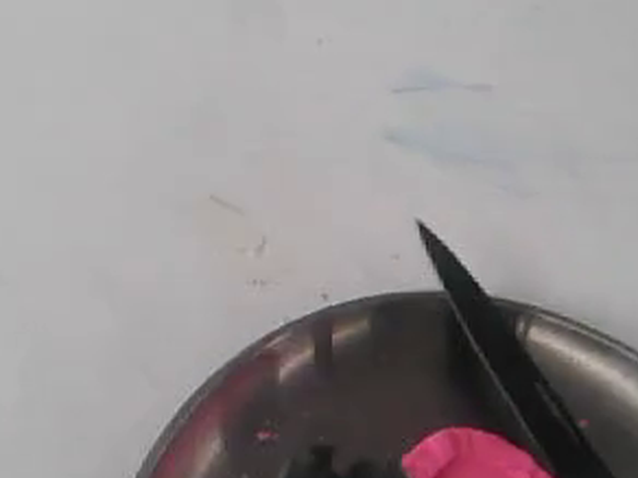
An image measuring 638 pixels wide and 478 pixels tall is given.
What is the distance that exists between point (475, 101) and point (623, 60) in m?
0.094

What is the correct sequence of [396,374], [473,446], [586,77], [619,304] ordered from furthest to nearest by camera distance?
[586,77]
[619,304]
[396,374]
[473,446]

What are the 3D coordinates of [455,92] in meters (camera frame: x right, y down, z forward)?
(0.067, -0.072, 0.526)

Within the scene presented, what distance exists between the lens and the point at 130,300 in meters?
0.415

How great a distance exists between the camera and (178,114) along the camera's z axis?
1.586 feet

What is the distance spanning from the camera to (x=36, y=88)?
478 millimetres

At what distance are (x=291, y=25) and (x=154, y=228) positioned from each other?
15.1 cm

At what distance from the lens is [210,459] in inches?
14.51

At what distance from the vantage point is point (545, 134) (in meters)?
0.518

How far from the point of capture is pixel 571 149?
514 mm

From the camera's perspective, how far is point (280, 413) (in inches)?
15.22

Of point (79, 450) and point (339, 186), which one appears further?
point (339, 186)

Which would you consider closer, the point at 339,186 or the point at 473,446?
the point at 473,446

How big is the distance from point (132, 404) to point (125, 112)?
0.490 feet

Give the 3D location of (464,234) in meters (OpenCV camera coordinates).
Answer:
(0.063, -0.002, 0.468)

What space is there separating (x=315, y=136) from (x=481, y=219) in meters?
0.084

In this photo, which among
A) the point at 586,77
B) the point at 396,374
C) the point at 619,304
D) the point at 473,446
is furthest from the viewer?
the point at 586,77

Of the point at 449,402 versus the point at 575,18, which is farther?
the point at 575,18

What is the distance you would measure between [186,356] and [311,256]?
7.3 centimetres

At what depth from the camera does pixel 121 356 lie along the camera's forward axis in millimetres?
398

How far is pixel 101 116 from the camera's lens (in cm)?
47.4

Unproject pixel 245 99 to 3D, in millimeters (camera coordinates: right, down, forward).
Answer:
(-34, -65, 498)

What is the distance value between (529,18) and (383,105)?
0.115 m
